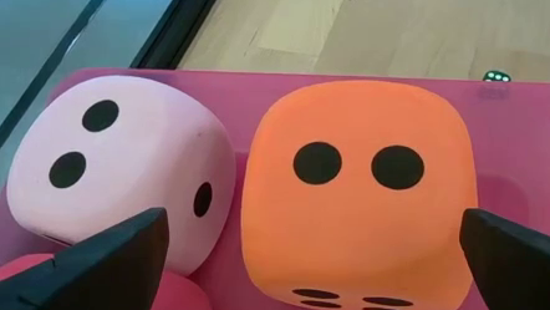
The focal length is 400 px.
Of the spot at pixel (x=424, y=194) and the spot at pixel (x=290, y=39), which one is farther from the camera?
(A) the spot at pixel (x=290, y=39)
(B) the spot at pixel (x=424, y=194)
A
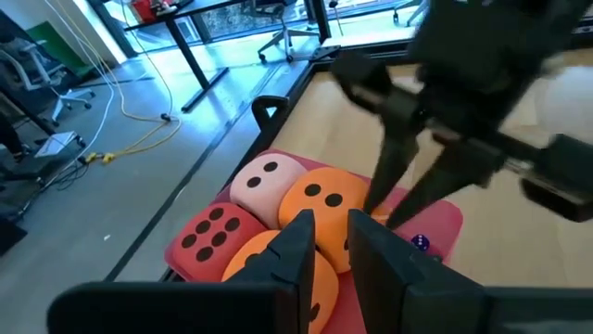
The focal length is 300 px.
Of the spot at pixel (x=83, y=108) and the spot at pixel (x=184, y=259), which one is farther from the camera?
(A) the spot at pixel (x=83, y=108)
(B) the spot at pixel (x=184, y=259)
A
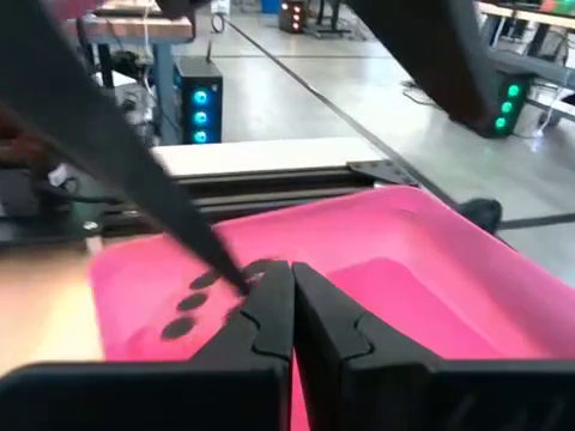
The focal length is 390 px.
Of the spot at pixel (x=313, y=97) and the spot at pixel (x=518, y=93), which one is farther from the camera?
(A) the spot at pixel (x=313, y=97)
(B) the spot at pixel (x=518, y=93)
A
